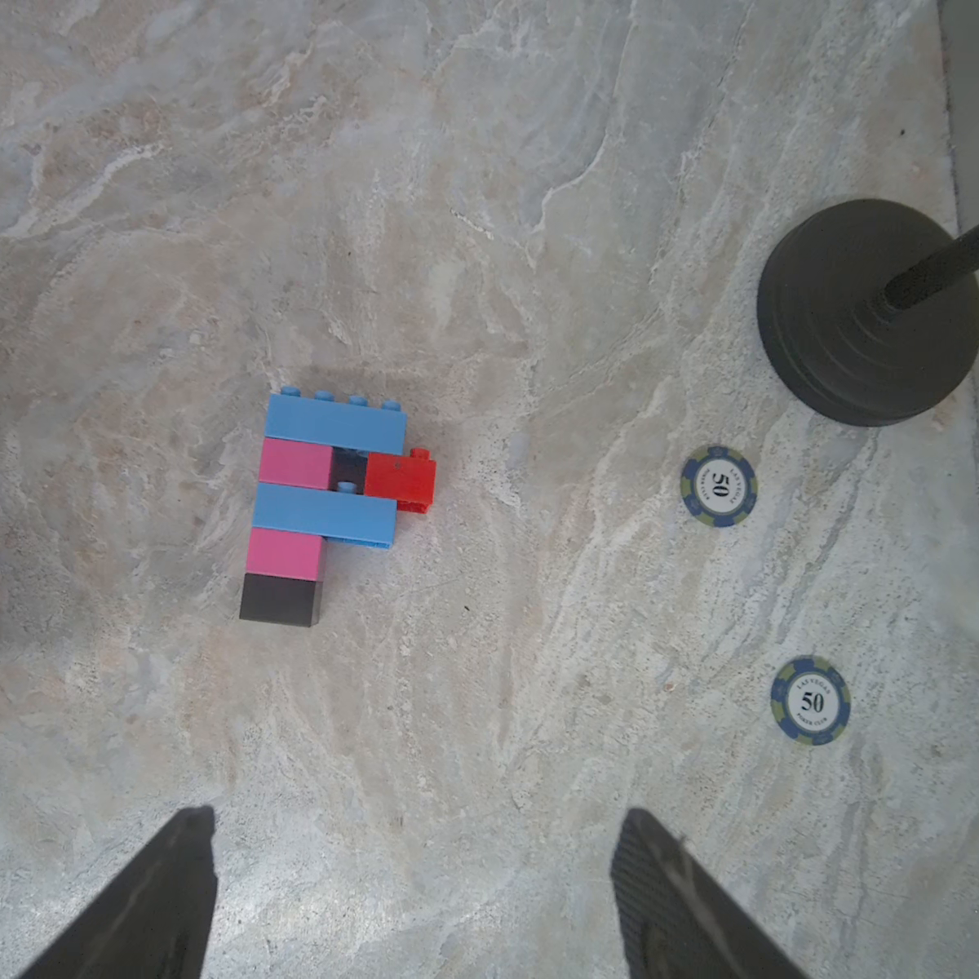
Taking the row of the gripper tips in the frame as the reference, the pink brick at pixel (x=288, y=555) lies above it.
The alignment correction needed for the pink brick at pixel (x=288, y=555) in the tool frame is 5.6 cm left and 3.6 cm down.
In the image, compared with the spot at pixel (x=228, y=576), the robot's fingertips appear lower.
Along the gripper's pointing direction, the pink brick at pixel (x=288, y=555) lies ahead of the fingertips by 15.0 cm.
